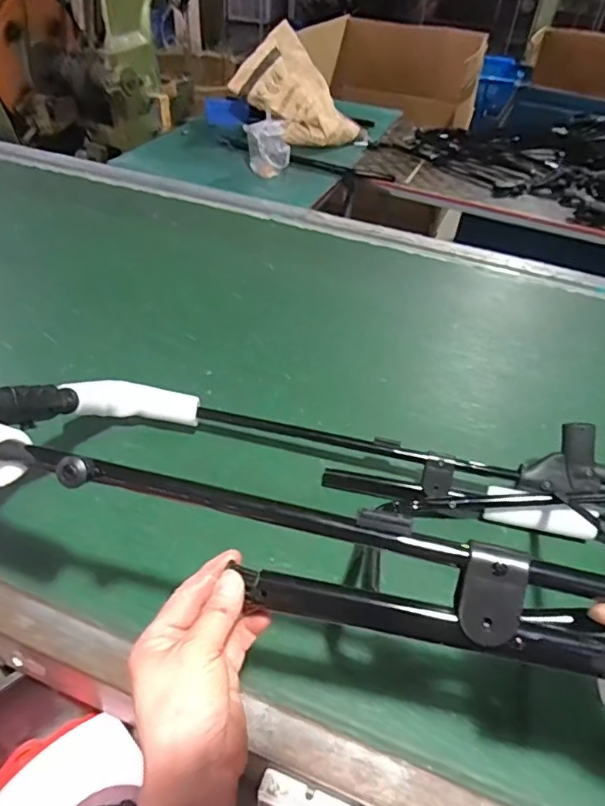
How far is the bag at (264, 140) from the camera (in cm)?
137.3
